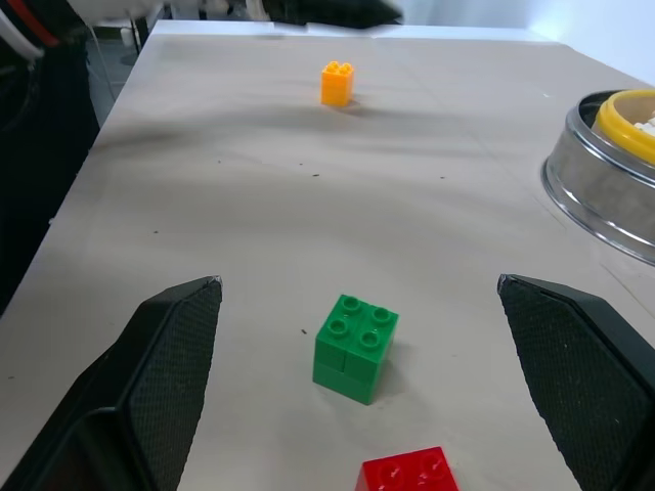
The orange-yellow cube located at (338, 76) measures 35 mm across.
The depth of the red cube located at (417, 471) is 141 mm.
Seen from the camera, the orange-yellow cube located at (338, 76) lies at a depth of 442 mm.
